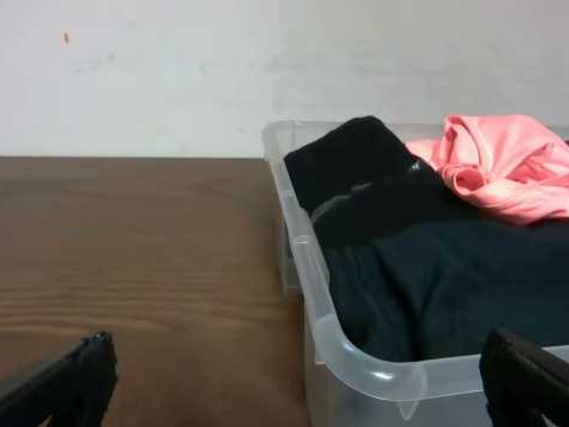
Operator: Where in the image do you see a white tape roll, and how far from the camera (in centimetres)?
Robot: not in frame
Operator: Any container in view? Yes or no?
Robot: yes
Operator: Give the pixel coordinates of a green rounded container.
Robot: not in view
